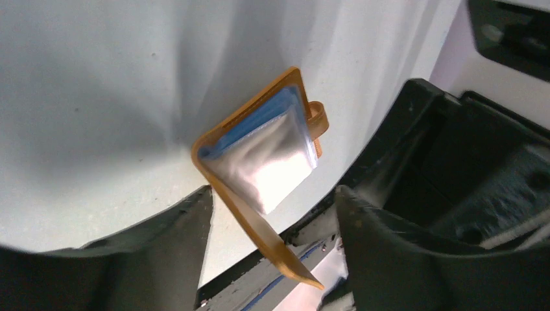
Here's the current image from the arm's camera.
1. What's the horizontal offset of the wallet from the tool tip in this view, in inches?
left: 0.3 inches
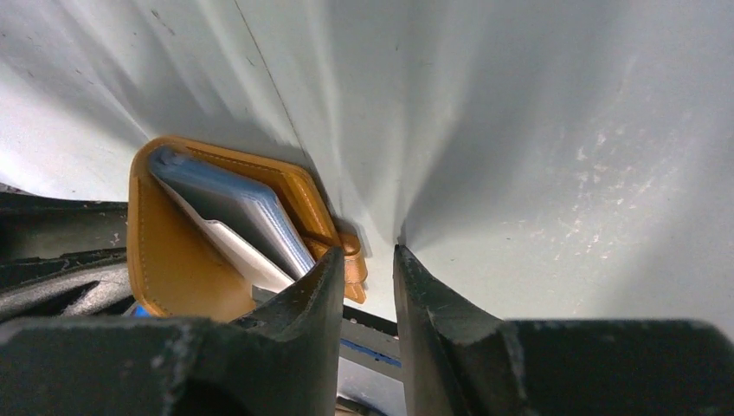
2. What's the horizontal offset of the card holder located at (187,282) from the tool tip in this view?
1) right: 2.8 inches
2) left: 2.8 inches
2) left: 2.8 inches
